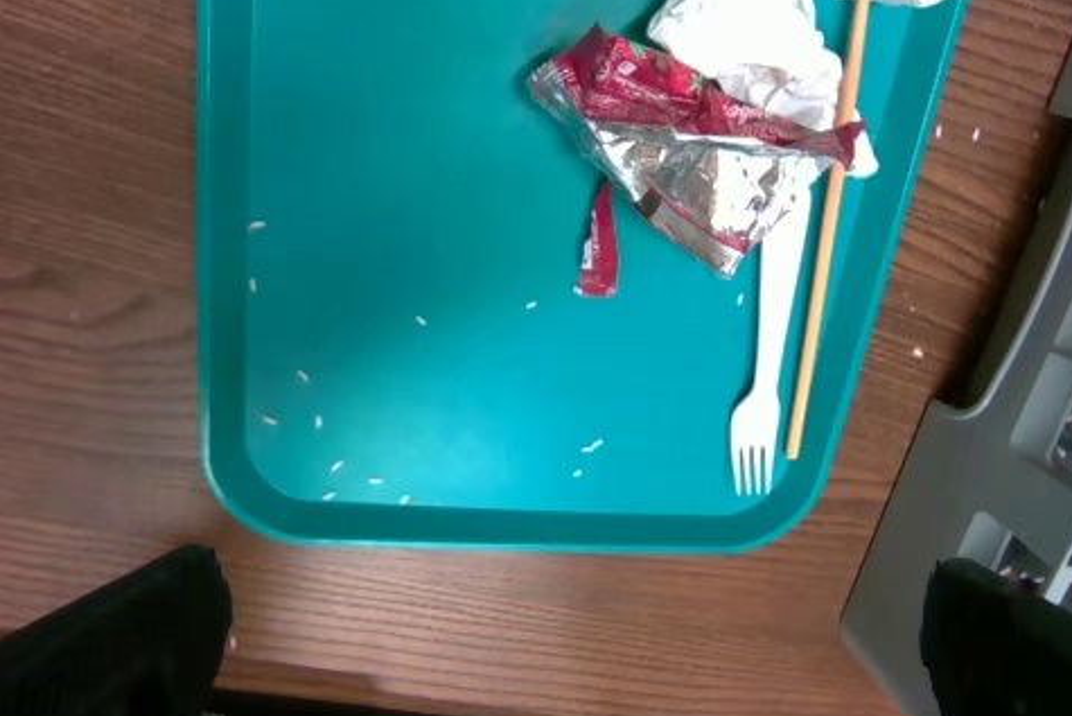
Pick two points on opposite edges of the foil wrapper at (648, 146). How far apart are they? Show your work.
True size ≈ 11.5 cm
Endpoints: (546, 109), (794, 200)
Apparent size = sqrt((794 - 546)^2 + (200 - 109)^2) = 264 px
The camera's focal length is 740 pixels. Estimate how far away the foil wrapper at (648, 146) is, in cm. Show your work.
Distance = focal length * true size / apparent size = 740 * 11.5 / 264 = 32.2 cm
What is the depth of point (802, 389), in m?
0.368
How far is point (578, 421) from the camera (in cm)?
35.8
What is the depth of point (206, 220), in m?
0.285
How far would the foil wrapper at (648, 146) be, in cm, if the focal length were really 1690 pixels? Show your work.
Distance = focal length * true size / apparent size = 1690 * 11.5 / 264 = 73.6 cm
